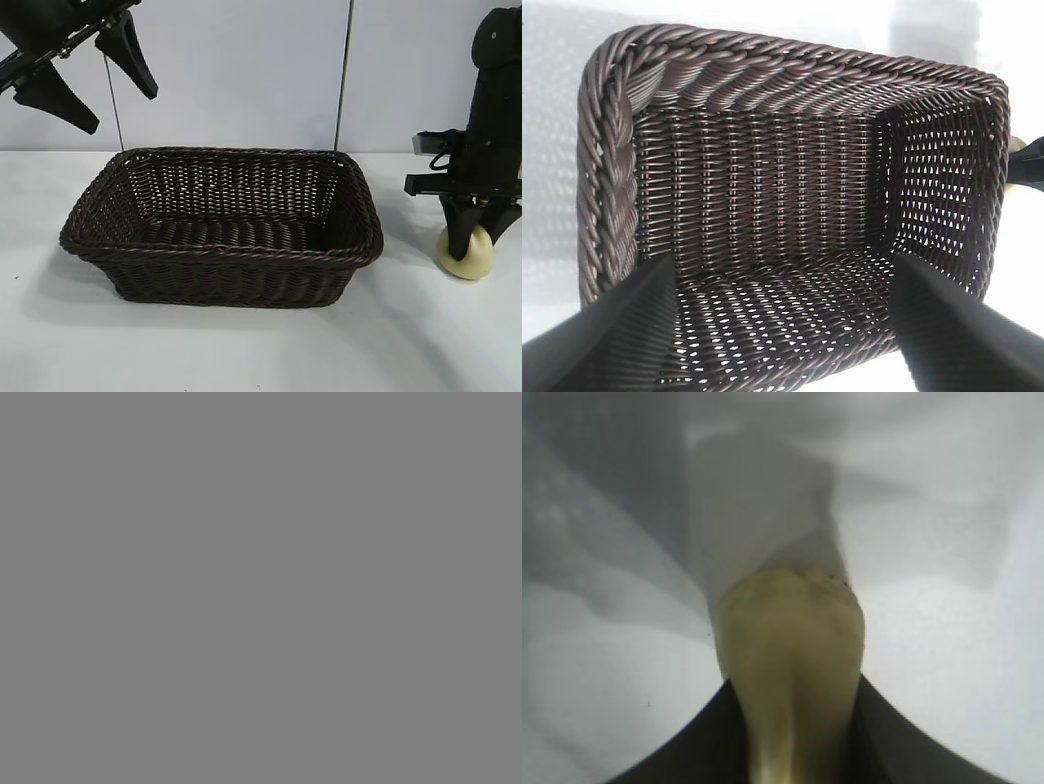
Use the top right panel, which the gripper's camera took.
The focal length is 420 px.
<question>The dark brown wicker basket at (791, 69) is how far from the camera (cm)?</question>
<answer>20.4 cm</answer>
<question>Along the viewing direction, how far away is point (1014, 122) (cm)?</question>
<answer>47.2 cm</answer>
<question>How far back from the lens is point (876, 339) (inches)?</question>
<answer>10.0 in</answer>
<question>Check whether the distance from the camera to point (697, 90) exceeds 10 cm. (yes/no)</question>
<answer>Yes</answer>
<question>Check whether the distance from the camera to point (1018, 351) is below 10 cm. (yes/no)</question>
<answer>Yes</answer>
